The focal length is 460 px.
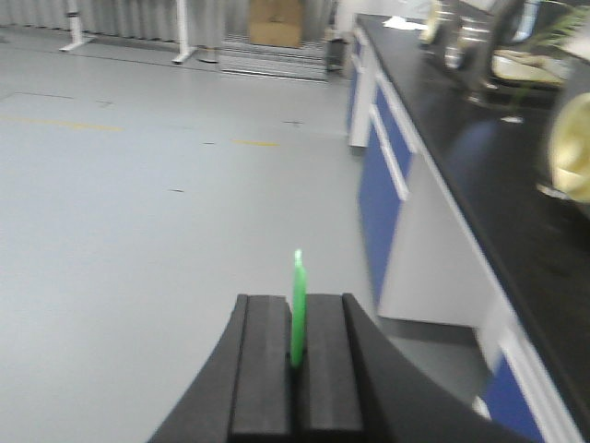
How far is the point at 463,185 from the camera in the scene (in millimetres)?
827

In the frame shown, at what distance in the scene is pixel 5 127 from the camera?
8.676ft

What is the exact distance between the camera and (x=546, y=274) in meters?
0.60

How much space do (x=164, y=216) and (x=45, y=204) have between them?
0.52m

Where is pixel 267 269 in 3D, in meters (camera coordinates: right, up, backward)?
(-0.106, -0.244, -1.749)

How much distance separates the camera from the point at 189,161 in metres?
2.50

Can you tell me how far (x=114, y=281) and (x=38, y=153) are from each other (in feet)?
3.91

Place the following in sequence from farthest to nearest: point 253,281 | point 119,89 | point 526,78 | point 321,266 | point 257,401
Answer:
point 119,89
point 321,266
point 253,281
point 526,78
point 257,401

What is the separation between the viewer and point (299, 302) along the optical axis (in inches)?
4.12

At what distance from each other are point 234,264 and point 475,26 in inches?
44.87

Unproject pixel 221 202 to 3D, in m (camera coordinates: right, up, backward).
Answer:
(-0.349, 0.016, -2.151)

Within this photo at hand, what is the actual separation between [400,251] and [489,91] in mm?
514

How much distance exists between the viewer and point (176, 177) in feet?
7.63

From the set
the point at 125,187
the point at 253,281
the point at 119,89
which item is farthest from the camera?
the point at 119,89

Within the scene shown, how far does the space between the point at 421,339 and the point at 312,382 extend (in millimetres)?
1517

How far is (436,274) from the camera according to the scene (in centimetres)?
139.0

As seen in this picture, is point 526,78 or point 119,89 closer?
point 526,78

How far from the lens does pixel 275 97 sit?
143.72 inches

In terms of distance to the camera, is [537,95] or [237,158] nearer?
[537,95]

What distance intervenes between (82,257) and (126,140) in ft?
3.66

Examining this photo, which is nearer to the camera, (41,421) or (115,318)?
(41,421)

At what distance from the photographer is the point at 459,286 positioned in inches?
55.60

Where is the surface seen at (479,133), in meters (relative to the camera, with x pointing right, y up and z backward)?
(0.427, 0.168, -1.058)
